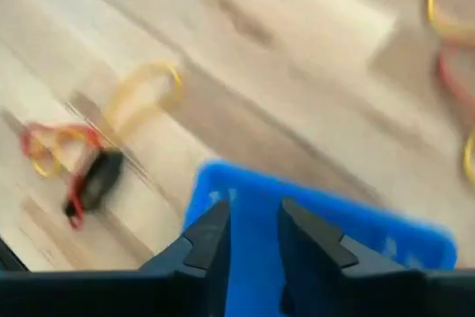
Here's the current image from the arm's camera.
Q1. Would the tool's pointing direction hit within 4 cm of the blue basket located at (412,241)?
A1. no

